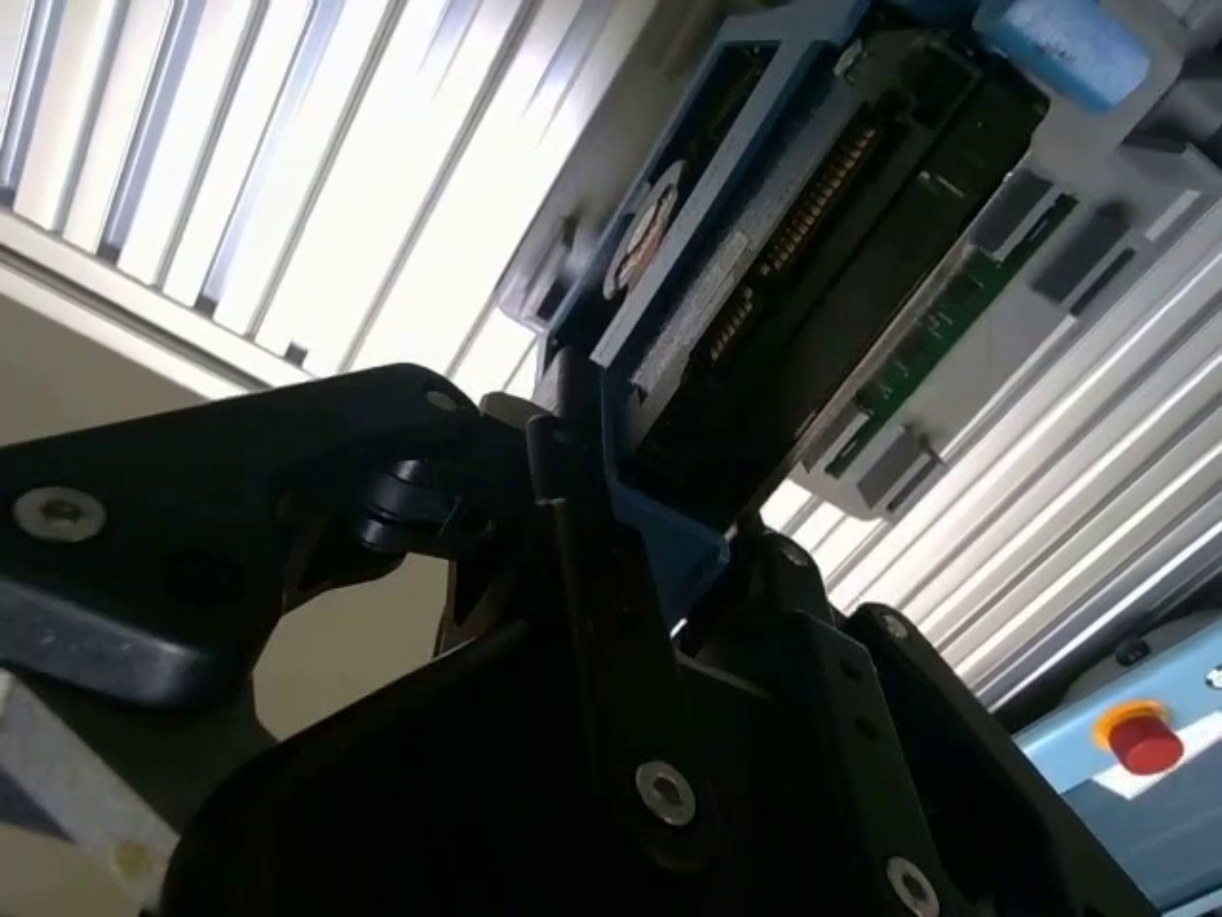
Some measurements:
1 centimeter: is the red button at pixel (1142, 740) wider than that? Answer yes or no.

Yes.

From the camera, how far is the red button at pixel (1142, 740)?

36.3 centimeters.

